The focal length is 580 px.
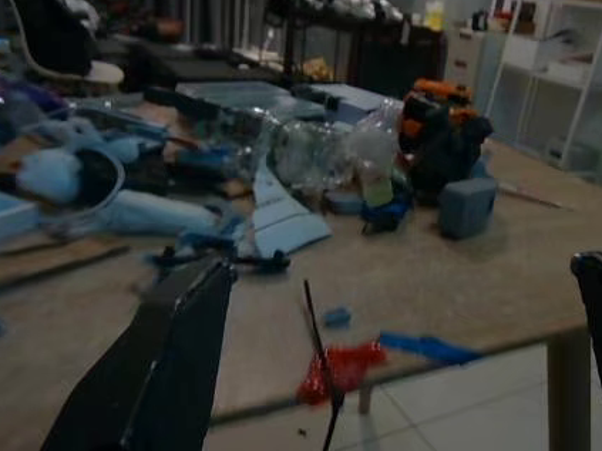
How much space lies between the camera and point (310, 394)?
317 mm

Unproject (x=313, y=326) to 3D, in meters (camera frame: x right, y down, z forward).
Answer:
(0.009, 0.064, 0.375)

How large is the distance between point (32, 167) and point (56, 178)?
2.1cm

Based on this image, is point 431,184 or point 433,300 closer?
point 433,300

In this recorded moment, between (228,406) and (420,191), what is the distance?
1.146 ft

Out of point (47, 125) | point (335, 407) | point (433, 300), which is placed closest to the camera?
point (335, 407)

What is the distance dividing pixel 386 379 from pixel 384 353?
0.063 ft

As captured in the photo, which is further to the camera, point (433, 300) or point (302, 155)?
point (302, 155)

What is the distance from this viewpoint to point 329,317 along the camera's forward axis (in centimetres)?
38.2

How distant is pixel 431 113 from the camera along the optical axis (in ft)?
1.948

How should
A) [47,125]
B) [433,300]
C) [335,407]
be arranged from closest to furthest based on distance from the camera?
[335,407]
[433,300]
[47,125]

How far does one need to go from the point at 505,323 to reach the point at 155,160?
1.102 feet

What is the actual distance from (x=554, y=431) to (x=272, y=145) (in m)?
0.462

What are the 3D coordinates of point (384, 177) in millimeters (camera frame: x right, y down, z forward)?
(82, -47, 554)

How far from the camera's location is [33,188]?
1.576 feet

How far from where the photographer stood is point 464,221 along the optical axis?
0.514 m

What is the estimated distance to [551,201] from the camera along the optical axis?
627 mm

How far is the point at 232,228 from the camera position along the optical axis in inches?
18.74

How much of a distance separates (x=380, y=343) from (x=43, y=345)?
0.194m

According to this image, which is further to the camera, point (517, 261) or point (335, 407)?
point (517, 261)

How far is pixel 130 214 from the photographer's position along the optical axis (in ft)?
1.506

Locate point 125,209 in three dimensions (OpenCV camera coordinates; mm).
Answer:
(-132, -13, 460)

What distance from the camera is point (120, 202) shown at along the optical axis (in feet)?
1.519
